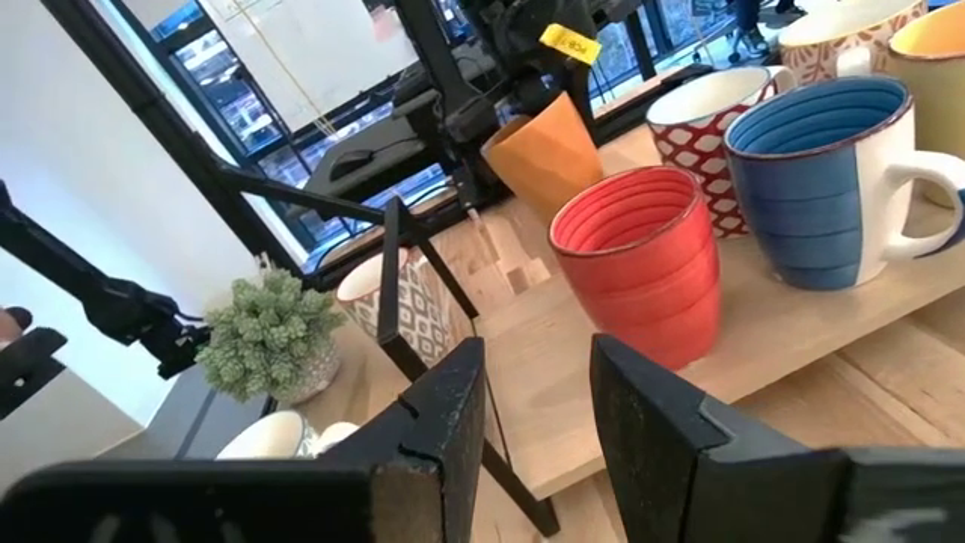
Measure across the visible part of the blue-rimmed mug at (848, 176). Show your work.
Actual size: about 11.2 cm
Edge pixels: (811, 85), (885, 264)
Size in pixels = sqrt((885 - 811)^2 + (264 - 85)^2) = 194 px
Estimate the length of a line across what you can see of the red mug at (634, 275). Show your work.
Actual size: about 7.9 cm
Edge pixels: (576, 294), (716, 250)
Size in pixels = sqrt((716 - 576)^2 + (294 - 250)^2) = 147 px
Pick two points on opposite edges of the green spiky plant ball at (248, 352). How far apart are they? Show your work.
Actual size: about 12.6 cm
Edge pixels: (217, 388), (303, 291)
Size in pixels = sqrt((303 - 217)^2 + (388 - 291)^2) = 130 px
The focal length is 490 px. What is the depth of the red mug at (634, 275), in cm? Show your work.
Distance = focal length * actual size / size in pixels = 490 * 7.9 / 147 = 26.3 cm
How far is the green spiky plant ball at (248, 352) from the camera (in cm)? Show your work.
Distance = focal length * actual size / size in pixels = 490 * 12.6 / 130 = 47.5 cm
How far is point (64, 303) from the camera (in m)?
2.546
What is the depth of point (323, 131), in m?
3.346
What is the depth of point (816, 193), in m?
0.246
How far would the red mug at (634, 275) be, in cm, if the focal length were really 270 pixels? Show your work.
Distance = focal length * actual size / size in pixels = 270 * 7.9 / 147 = 14.5 cm
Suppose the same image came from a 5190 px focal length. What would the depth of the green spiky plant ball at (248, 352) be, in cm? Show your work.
Distance = focal length * actual size / size in pixels = 5190 * 12.6 / 130 = 503.0 cm
